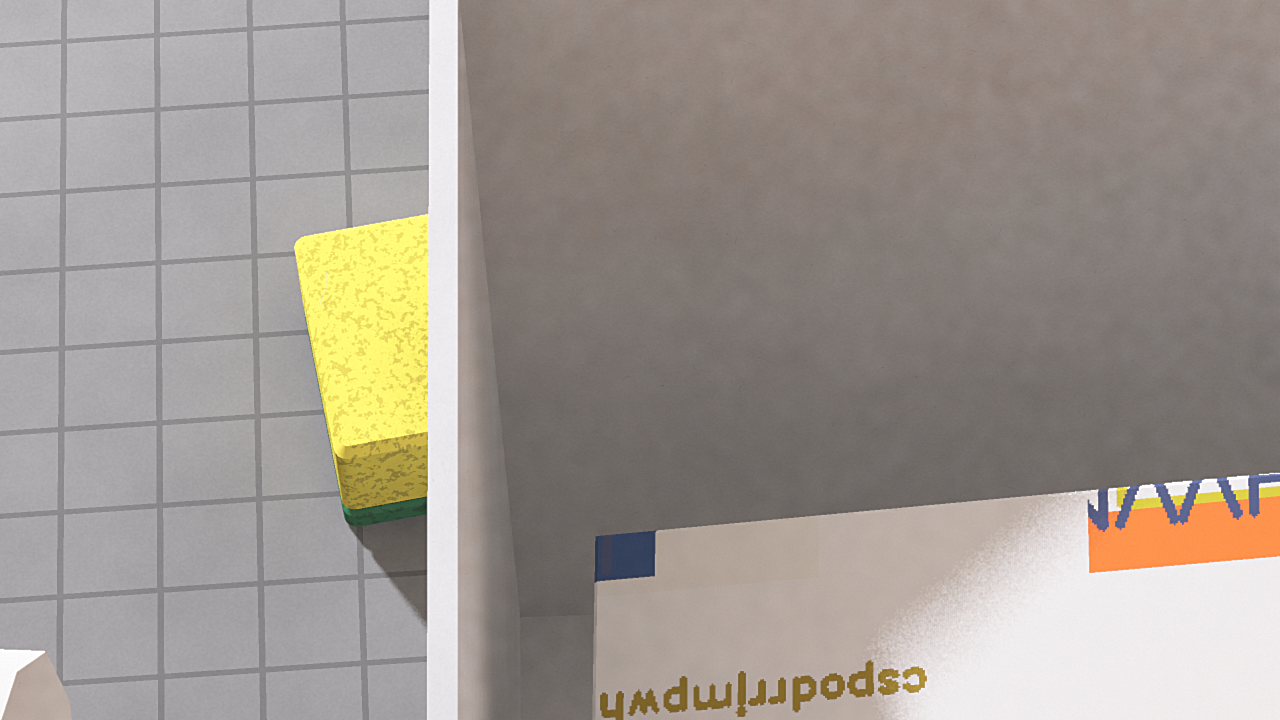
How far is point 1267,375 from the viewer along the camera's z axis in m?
0.988

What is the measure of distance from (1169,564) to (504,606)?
168mm

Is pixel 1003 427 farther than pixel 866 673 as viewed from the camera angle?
Yes

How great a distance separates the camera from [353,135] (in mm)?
1135

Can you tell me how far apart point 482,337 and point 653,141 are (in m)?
0.049

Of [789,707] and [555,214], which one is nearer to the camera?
[789,707]

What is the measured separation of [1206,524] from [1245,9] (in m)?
0.095

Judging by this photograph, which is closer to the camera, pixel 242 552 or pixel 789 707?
pixel 789 707

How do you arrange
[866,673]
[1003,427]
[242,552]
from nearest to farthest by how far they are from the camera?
[866,673]
[1003,427]
[242,552]

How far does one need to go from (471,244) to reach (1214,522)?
0.142 metres

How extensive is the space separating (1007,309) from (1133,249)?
30mm

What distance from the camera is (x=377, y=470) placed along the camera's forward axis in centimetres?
105.8

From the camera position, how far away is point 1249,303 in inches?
38.07

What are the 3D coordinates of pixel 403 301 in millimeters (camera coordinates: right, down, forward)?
(-51, -13, 1072)

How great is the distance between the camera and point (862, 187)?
36.73 inches

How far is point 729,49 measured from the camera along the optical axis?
0.897 m

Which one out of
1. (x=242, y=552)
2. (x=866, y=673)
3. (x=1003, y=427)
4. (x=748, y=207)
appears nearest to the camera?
(x=866, y=673)

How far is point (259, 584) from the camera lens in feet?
3.505

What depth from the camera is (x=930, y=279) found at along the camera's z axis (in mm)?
958

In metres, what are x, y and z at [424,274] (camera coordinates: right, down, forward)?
(-0.046, -0.018, 1.076)

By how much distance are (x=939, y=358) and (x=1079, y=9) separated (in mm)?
112

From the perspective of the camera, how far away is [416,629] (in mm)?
1061

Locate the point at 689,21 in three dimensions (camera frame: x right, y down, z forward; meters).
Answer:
(0.009, -0.060, 0.890)
